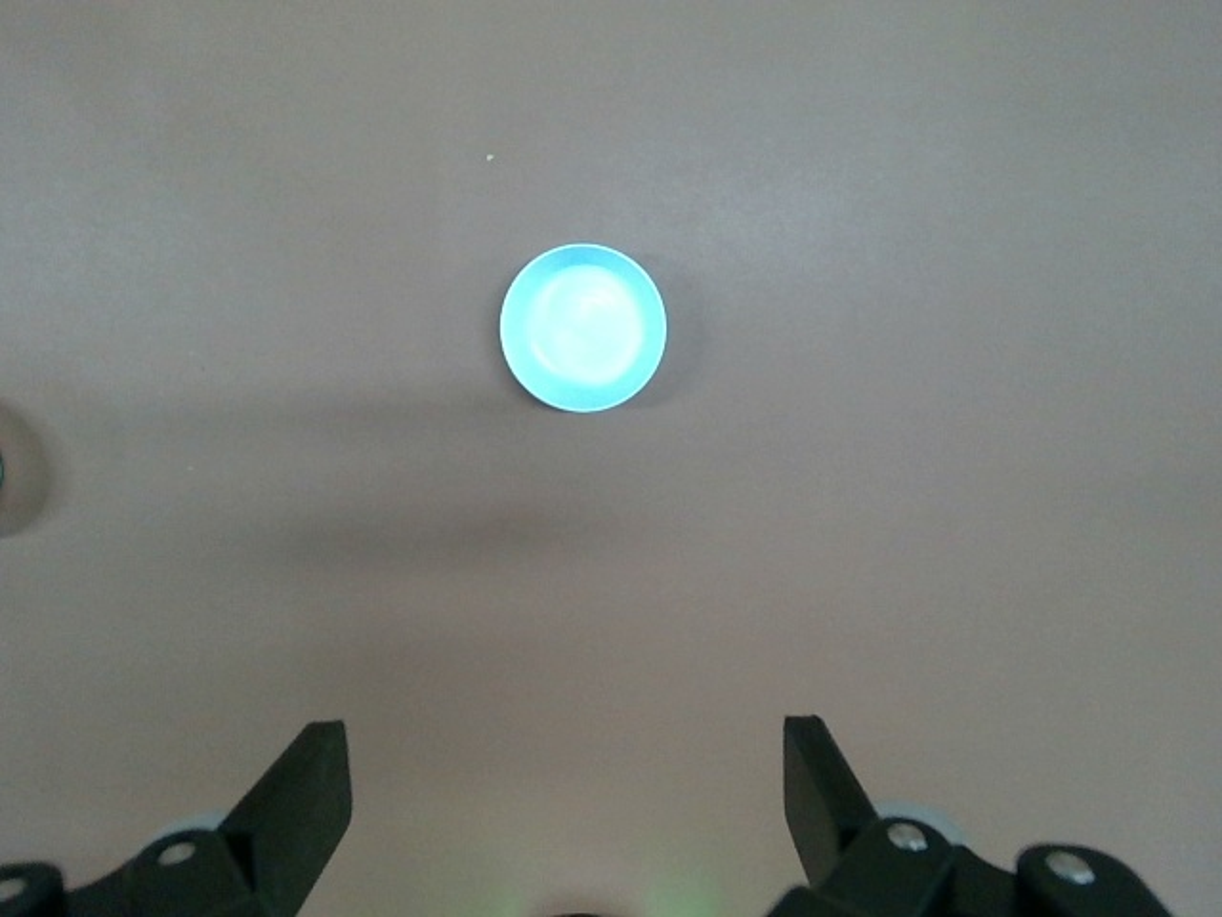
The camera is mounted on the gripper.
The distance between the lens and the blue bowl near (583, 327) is 56.1 cm.
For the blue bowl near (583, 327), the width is 12.2 cm.
